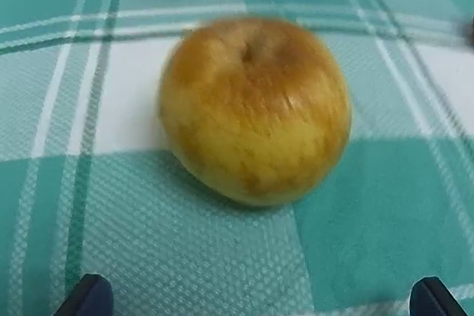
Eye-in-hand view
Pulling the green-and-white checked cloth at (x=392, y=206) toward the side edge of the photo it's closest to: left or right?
Right
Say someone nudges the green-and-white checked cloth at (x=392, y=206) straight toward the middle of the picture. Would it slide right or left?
Left
